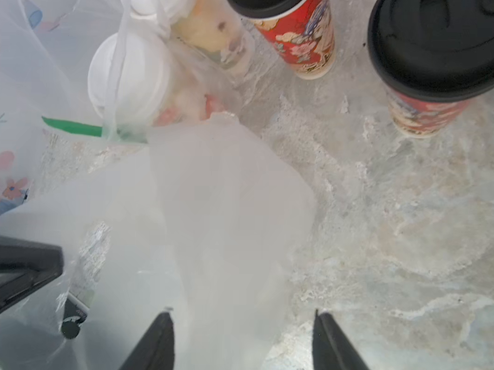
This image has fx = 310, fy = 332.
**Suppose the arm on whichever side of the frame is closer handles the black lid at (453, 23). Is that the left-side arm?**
no

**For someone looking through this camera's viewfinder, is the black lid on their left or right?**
right

